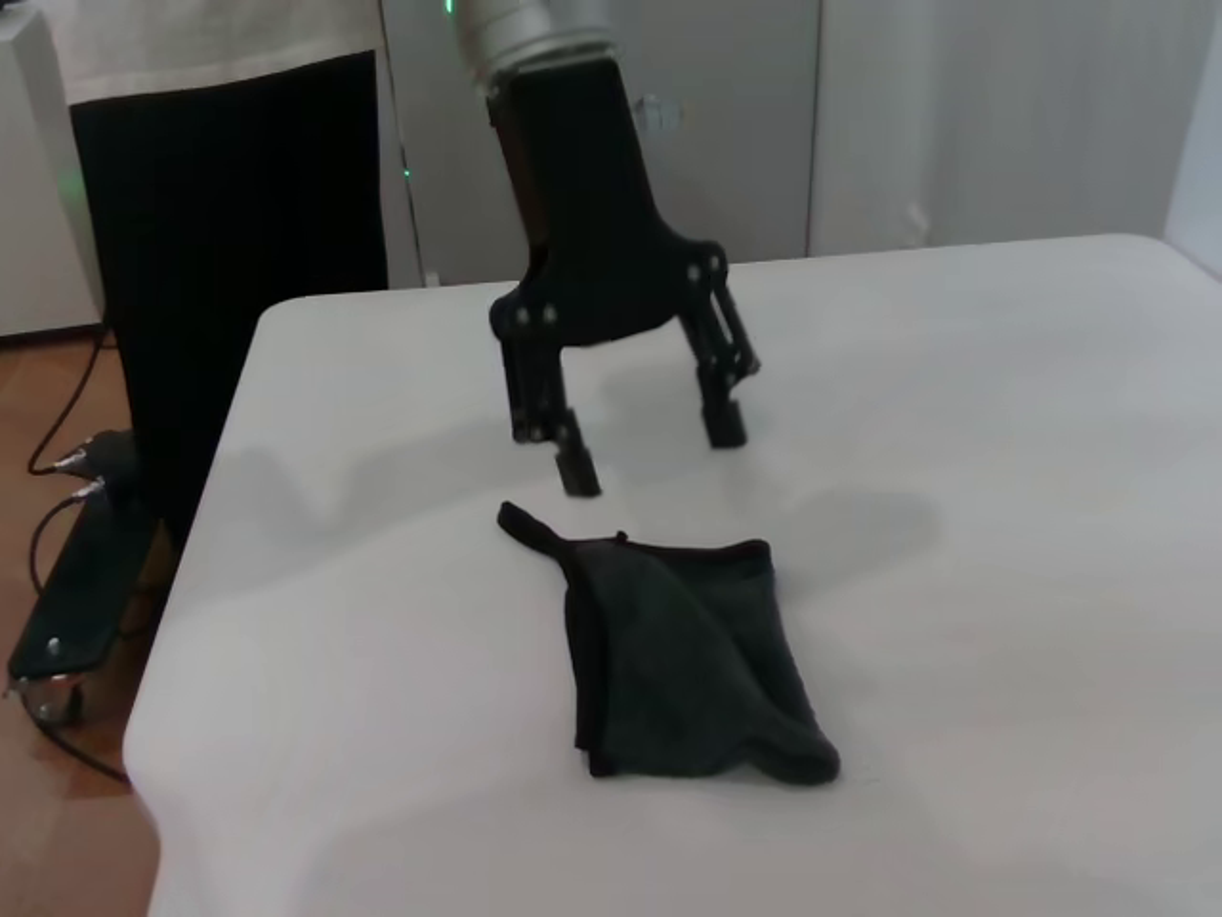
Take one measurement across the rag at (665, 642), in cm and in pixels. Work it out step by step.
Actual span ≈ 8.4 cm
Endpoints: (573, 673), (778, 605)
Apparent span = √((778 − 573)² + (673 − 605)²) = 216 px
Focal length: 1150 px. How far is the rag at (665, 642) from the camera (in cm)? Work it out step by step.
Distance from the camera = focal length × actual span / apparent span = 1150 × 8.4 / 216 = 44.7 cm
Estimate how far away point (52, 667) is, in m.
1.23
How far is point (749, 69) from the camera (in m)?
1.68
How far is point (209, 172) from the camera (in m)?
1.03
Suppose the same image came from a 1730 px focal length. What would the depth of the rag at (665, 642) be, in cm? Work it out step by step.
Distance from the camera = focal length × actual span / apparent span = 1730 × 8.4 / 216 = 67.3 cm
